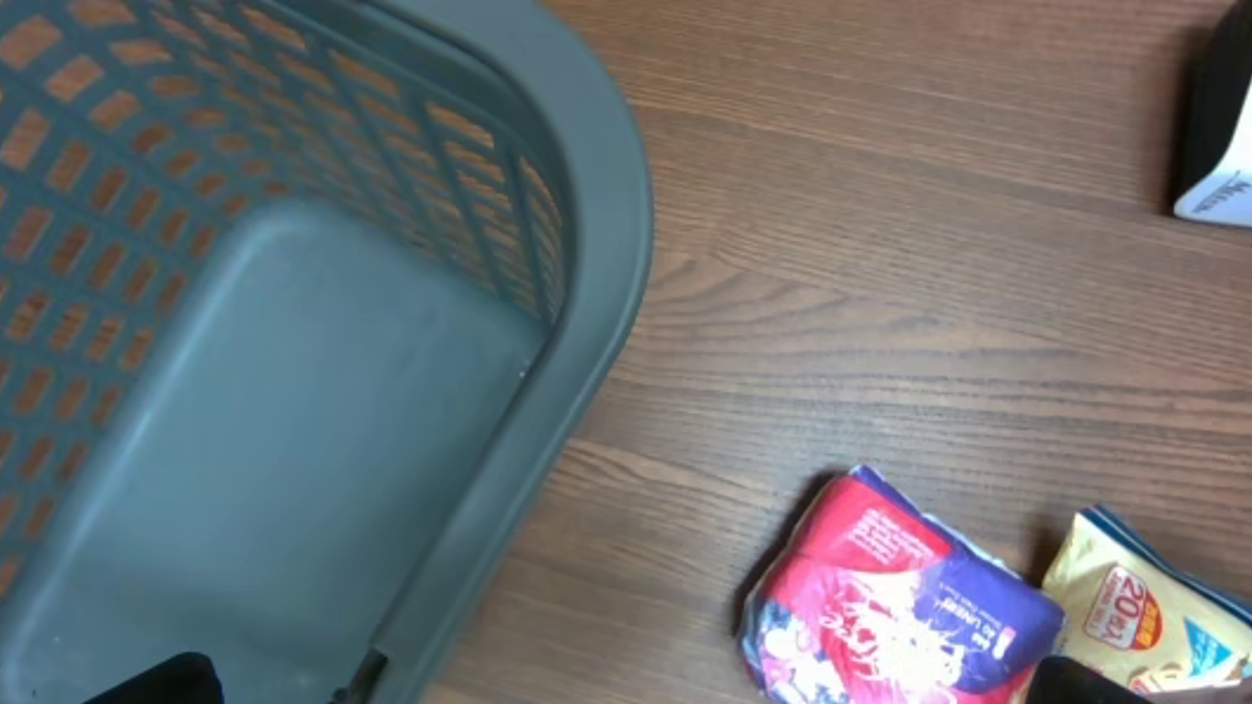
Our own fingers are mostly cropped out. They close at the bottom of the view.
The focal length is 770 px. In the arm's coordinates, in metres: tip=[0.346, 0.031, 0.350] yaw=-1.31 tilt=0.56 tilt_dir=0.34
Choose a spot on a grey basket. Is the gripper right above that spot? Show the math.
Grey basket: pixel (253, 225)
Spot straight below the gripper: (634, 548)
Gap right in the picture ≈ -0.227 m
Gap up in the picture ≈ 0.186 m
Picture right, in the arm's axes = (cos(yaw), sin(yaw)) = (cos(-1.31), sin(-1.31)) = (0.258, -0.966)
Picture up, in the arm's axes = (-sin(yaw), cos(yaw)) = (0.966, 0.258)
Move = gap right · picture right + gap up · picture up = -0.227 · (0.258, -0.966) + 0.186 · (0.966, 0.258) = (0.121, 0.267) m
New position = tip + move = (0.346, 0.031) + (0.121, 0.267) = (0.467, 0.298) m
Distance to move = √(0.121² + 0.267²) = 0.293 m
Lined up (within 0.02 m)? 0.293 ≥ 0.02, so no
